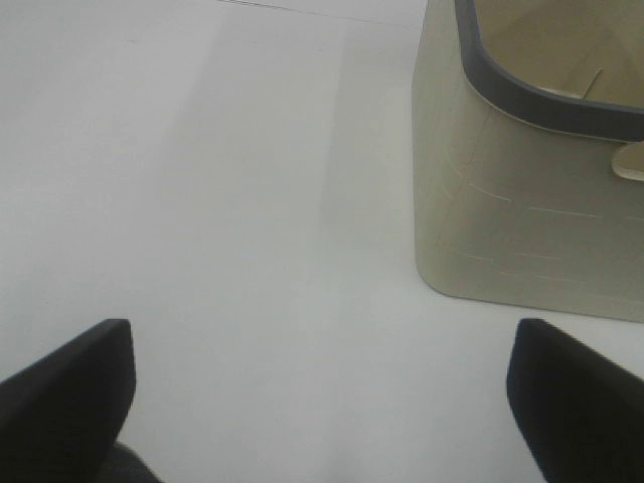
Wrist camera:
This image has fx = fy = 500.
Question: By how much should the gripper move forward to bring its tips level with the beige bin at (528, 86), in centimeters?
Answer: roughly 15.5 centimeters

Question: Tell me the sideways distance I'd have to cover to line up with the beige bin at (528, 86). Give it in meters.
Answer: right: 0.105 meters

